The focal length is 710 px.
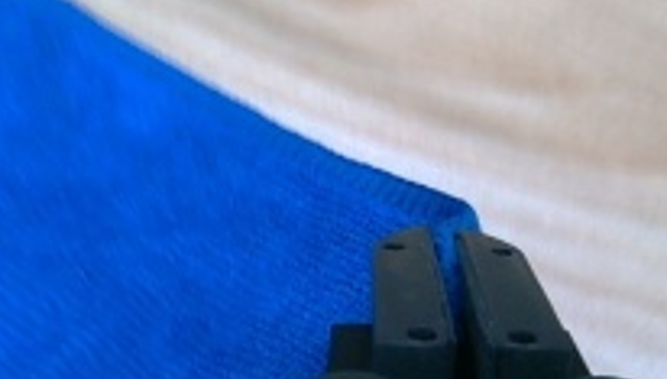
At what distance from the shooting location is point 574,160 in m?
0.146

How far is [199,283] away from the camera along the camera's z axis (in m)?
0.119

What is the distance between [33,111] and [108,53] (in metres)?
0.021

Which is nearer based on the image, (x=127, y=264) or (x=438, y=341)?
(x=438, y=341)

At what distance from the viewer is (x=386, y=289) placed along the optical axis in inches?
3.55

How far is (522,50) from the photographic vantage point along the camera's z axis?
6.59 inches

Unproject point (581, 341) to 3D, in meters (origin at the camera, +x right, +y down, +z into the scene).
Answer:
(0.045, 0.027, 0.121)

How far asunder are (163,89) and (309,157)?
0.127 ft

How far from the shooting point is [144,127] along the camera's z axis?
0.155 meters

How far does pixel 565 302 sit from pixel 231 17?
10.6 cm

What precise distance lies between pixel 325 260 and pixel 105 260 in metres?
0.046

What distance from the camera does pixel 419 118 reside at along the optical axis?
6.13 inches

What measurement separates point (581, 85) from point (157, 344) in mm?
108

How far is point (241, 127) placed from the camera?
0.154 metres

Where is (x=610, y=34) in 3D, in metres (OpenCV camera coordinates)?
(0.067, -0.037, 0.170)

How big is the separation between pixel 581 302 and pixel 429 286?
0.049m

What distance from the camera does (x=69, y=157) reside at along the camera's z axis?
0.153m

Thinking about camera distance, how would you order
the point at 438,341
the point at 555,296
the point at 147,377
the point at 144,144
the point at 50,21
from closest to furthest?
the point at 438,341, the point at 147,377, the point at 555,296, the point at 144,144, the point at 50,21

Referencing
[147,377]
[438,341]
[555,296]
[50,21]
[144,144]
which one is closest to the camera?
[438,341]

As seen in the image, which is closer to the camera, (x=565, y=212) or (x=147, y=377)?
(x=147, y=377)

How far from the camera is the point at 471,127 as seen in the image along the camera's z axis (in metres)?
0.153

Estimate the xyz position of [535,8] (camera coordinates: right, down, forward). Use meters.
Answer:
(0.050, -0.044, 0.176)

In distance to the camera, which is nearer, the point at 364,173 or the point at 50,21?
the point at 364,173
